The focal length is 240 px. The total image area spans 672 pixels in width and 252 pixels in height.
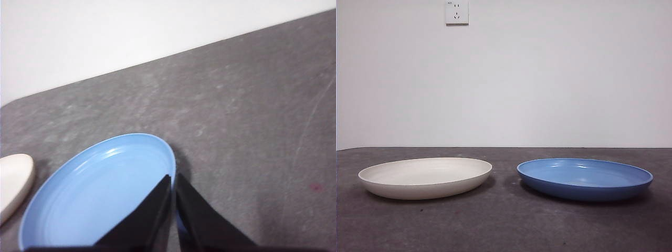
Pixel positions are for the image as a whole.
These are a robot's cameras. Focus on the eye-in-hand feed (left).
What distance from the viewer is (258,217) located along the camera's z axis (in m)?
0.22

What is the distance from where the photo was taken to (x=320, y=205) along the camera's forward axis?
21.0 cm

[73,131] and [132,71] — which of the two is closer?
[73,131]

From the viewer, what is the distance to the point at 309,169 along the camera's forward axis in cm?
24.3

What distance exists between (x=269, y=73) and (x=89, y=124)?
373 millimetres

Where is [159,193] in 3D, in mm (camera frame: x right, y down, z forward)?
(-5, 28, 98)

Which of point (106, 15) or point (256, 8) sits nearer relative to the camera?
point (256, 8)

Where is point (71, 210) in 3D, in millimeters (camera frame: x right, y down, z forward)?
(-128, 108, 302)

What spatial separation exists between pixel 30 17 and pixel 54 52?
0.11 metres

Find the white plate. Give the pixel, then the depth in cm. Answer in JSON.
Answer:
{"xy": [14, 181], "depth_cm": 40.4}

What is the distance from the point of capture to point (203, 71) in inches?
21.17

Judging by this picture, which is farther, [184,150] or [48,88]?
[48,88]

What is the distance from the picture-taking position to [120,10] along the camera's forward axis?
0.66 meters

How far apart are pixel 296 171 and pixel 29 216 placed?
0.32 meters

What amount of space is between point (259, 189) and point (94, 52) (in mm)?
675

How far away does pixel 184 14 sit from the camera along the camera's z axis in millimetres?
641

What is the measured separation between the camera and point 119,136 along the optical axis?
14.45 inches

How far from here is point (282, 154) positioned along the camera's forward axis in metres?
0.27
